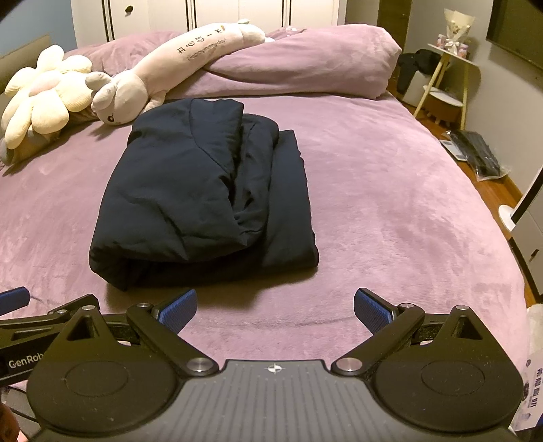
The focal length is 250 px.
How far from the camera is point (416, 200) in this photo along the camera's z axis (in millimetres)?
378

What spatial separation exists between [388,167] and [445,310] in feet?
0.957

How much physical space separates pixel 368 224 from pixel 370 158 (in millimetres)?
180

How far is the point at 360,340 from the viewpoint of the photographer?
0.242m

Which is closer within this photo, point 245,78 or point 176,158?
point 176,158

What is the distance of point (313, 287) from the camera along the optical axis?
0.949 feet

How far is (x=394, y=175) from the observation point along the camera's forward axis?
429mm

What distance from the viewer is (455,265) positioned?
292 millimetres

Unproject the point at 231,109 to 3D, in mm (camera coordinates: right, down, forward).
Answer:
(-67, -184, 351)

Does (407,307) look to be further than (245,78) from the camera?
No

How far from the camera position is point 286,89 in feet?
2.166

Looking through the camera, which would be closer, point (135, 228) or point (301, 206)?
point (135, 228)

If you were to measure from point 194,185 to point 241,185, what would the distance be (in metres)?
0.051

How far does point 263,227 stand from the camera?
255mm

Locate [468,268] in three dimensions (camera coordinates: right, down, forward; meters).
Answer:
(0.283, 0.055, 0.288)

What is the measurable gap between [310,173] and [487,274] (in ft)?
1.132

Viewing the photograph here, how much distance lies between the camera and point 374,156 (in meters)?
0.471

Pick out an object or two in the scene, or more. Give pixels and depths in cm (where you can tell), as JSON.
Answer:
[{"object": "garment", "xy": [204, 197], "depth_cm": 23.8}, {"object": "side table", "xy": [461, 61]}]
